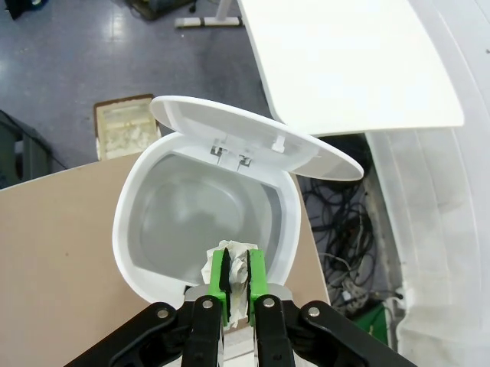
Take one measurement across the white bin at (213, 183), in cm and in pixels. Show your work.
True size ≈ 13.1 cm
Opposite edges: (126, 182), (297, 239)
Apparent size = √((297 - 126)² + (239 - 182)²) = 180 px
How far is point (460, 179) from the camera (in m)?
0.953
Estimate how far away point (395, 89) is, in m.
0.483
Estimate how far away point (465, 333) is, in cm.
93.8
